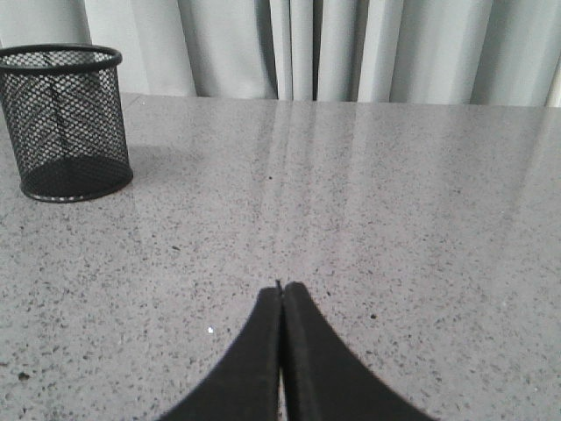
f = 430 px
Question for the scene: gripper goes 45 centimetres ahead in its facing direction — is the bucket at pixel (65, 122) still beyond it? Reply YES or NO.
NO
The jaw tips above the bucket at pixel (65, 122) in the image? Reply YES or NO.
NO
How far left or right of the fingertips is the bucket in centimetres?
14.5 to the left
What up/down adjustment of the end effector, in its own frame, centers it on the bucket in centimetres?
1.8 up
